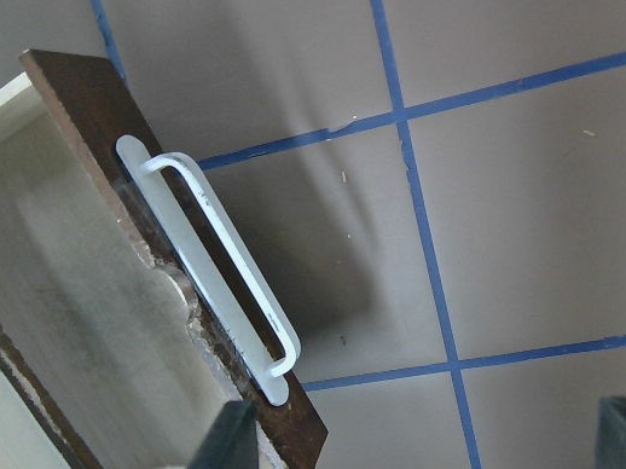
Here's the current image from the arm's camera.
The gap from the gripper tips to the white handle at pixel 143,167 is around 27.6 centimetres.
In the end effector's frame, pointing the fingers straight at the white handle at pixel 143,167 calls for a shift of 16.9 centimetres left and 6.2 centimetres up.
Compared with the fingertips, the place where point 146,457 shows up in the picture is lower.
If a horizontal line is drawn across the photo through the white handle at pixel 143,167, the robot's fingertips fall below it.
